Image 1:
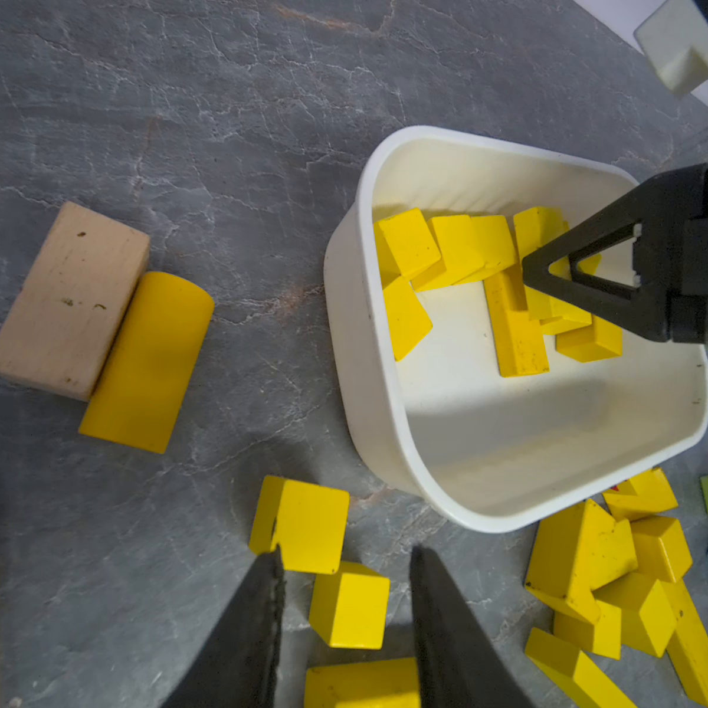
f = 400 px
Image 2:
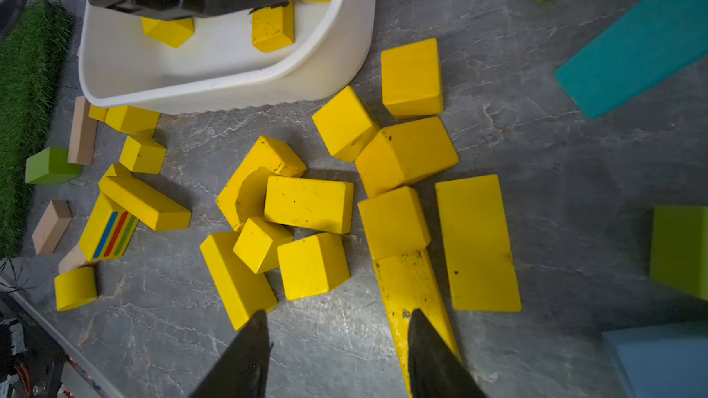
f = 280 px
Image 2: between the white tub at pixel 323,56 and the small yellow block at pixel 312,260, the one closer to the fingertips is the small yellow block.
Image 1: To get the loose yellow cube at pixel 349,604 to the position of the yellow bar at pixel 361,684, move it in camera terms 0.5 cm right, 3.1 cm down and 0.0 cm forward.
